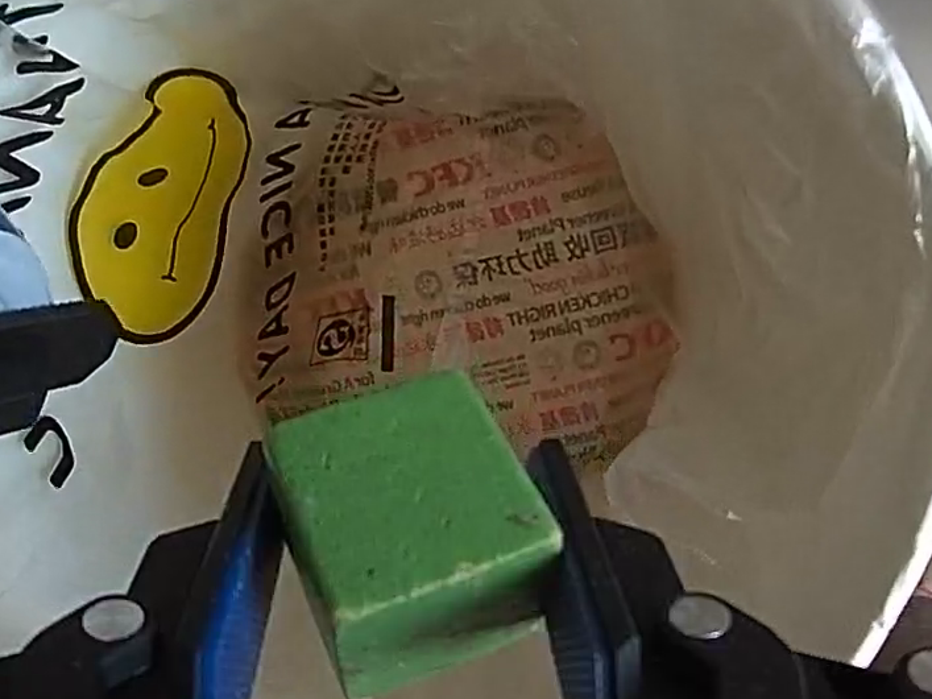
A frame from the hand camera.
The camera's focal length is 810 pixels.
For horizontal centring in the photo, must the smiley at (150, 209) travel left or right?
Right.
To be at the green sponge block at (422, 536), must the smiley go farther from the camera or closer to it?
Closer.
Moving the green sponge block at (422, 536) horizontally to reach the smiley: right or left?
Left.
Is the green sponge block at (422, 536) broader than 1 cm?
Yes.
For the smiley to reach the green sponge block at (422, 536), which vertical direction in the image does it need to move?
Down.
